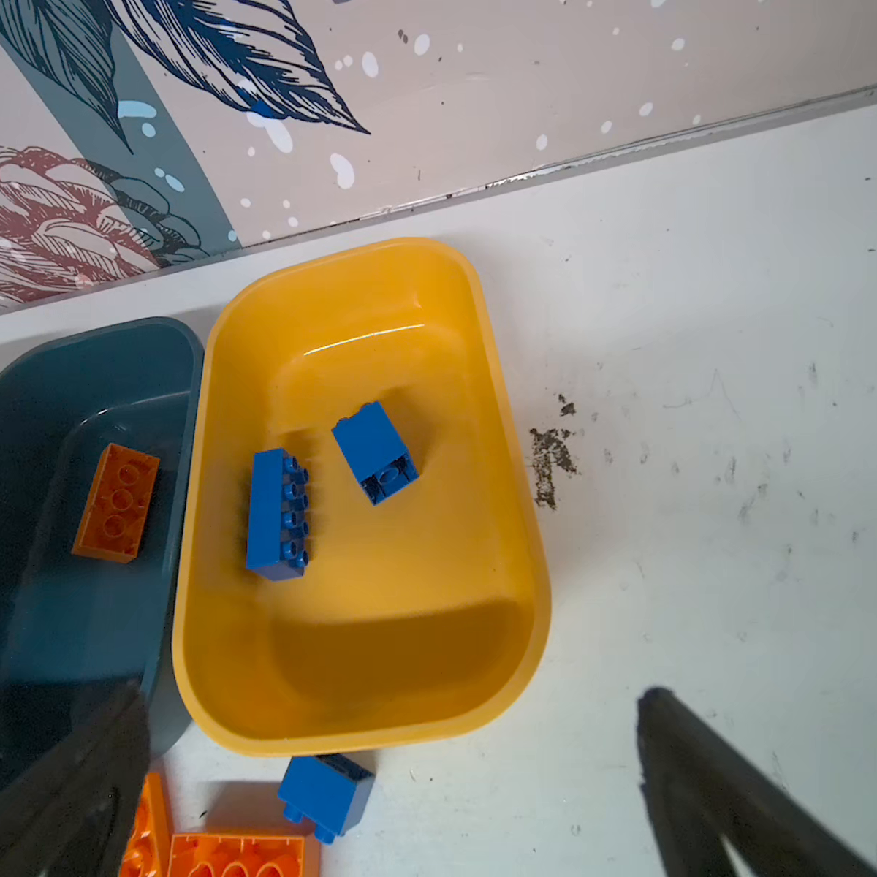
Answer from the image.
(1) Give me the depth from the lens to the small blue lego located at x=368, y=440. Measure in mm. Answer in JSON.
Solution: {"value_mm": 271}
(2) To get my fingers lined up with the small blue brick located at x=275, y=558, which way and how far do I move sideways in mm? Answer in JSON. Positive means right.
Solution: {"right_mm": -58}
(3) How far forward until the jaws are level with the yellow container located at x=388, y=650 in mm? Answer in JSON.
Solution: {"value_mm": 117}
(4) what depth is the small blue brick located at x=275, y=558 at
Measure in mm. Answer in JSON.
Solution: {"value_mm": 255}
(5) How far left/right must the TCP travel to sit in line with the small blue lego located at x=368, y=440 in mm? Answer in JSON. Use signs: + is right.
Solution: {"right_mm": -11}
